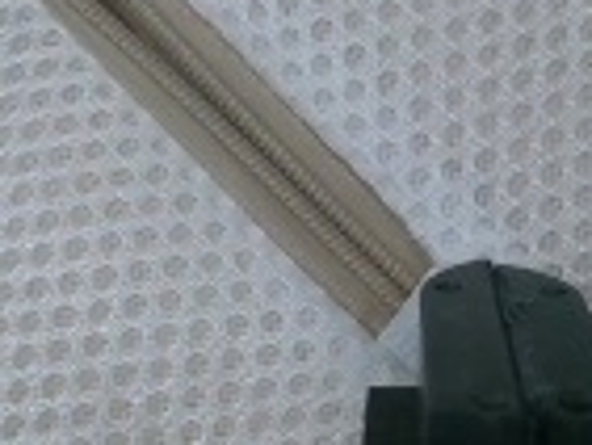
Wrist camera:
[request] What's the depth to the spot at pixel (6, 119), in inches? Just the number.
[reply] 5.1
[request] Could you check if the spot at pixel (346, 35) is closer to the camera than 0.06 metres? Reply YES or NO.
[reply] NO.
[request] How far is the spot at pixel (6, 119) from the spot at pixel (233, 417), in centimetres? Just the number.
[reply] 5.1
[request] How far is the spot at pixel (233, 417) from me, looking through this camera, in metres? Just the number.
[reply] 0.114
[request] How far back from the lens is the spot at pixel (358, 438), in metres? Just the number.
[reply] 0.095
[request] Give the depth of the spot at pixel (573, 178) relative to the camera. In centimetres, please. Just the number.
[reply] 10.6
